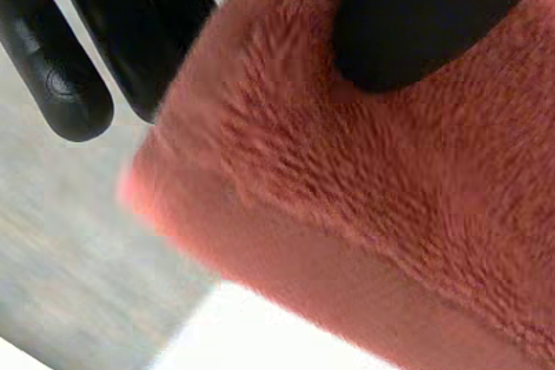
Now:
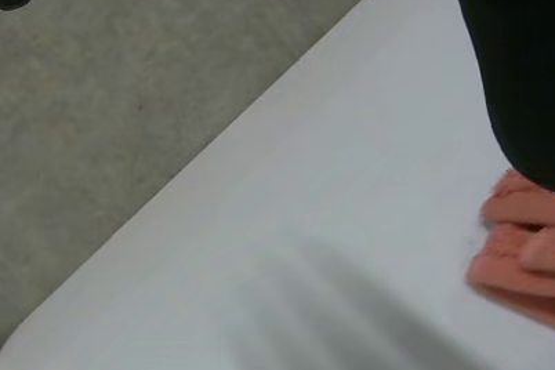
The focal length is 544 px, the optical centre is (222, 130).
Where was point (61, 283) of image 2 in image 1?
[187, 323]
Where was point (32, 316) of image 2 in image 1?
[160, 366]
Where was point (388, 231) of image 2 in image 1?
out of view
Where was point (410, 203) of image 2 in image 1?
out of view
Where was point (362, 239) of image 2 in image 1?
out of view
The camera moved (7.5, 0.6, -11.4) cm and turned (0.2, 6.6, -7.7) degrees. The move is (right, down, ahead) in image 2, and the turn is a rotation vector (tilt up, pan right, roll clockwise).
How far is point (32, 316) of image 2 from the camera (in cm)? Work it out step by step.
Same point in image 1: (160, 366)
Lens distortion: small
Corrected for the turn = (160, 366) rotated by (-0.2, -6.6, 7.7) degrees = (63, 359)
Disparity in y = 359 - 316 = 43 px
Pixels from centre = 359 - 130 = 229 px
Depth = (focal length * move down - pixels from centre * move ahead) / disparity = (544 * 0.6 - 229 * (-11.4)) / 43 = (326.4 - (-2610.6)) / 43 = 2937 / 43 = 68.3 cm
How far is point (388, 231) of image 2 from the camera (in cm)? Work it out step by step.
Same point in image 1: out of view, so can't triangulate
Depth ~ 34.4 cm
